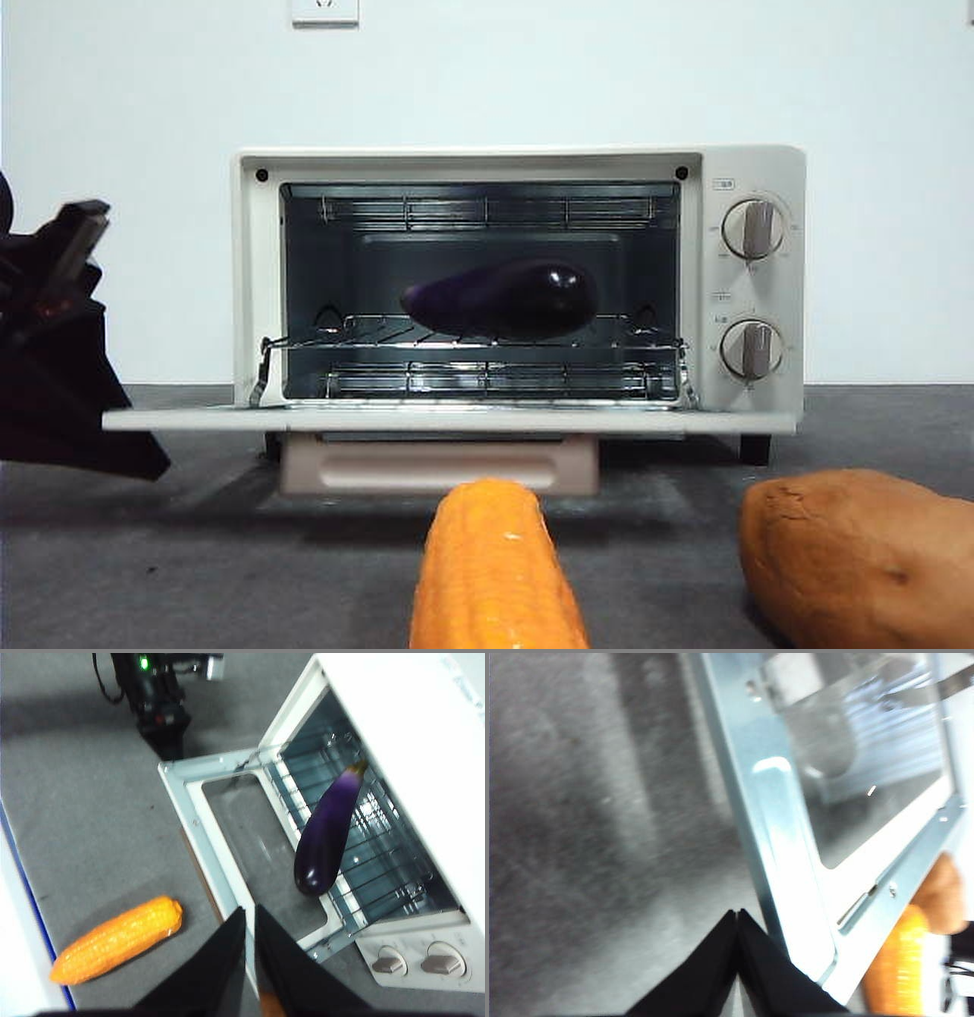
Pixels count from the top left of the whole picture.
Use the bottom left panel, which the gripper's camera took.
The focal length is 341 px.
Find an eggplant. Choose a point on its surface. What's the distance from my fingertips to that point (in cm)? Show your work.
Where the fingertips would meet: pixel (251, 916), depth ~ 12.3 cm
Eggplant: pixel (327, 831), depth ~ 38.1 cm
Ahead = object depth - fingertip depth = 38.1 - 12.3 = 25.8 cm
Right of the fingertips ~ 8.7 cm
Down from the fingertips ~ -3.2 cm
Distance = sqrt(ahead**2 + right**2 + down**2) = sqrt(25.8**2 + 8.7**2 + (-3.2)**2) = 27.4 cm
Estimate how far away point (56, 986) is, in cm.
34.3
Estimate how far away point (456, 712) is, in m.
0.361
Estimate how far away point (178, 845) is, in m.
0.436
